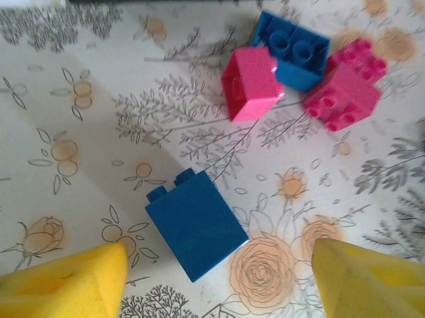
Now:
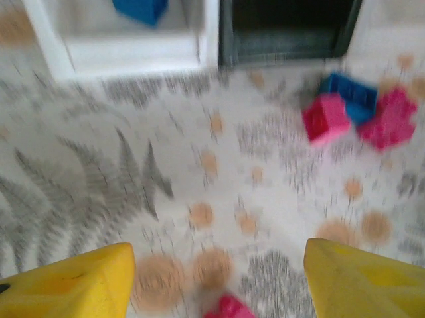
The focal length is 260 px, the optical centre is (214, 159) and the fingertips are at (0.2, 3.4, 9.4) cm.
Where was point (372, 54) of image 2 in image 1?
out of view
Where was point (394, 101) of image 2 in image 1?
[353, 58]
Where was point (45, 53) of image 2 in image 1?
out of view
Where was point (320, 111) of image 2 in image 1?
[237, 73]
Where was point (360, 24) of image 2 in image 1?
out of view
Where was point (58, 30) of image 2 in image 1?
out of view
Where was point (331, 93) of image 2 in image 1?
[257, 44]
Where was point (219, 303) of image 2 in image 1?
out of view
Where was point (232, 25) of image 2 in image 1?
out of view
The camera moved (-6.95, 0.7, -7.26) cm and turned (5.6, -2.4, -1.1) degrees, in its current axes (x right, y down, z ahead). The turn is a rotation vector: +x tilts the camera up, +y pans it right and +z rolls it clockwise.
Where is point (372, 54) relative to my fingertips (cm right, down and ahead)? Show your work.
Same point in image 1: out of view, so can't triangulate
Estimated depth ≈ 24.1 cm
Right of the camera ≈ 14.8 cm
Down from the camera ≈ -9.9 cm
Offset = (right, down, depth) - fingertips = (14.8, -9.9, 24.1) - (0.2, 3.4, 9.4) = (14.6, -13.3, 14.7) cm
Would the fingertips close on that exact spot? no
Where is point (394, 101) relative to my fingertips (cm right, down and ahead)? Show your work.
Same point in image 1: (353, 58)
Lens distortion: small
With the camera's turn undone = (353, 58) rotated by (-5.6, 2.4, 1.1) degrees = (364, 87)
Parallax in x = 364 - 394 = -30 px
Pixels from centre = 364 - 214 = 150 px
Depth = (focal length · move right - pixels from centre · move ahead) / parallax = (260 · (-6.95) - 150 · (-7.26)) / (-30) = (-1807 - (-1089)) / (-30) = -718 / (-30) = 23.9 cm
Right of the camera ≈ 16.7 cm
Down from the camera ≈ -5.4 cm
Offset = (right, down, depth) - fingertips = (16.7, -5.4, 23.9) - (0.2, 3.4, 9.4) = (16.5, -8.8, 14.5) cm
Would the fingertips close on that exact spot? no
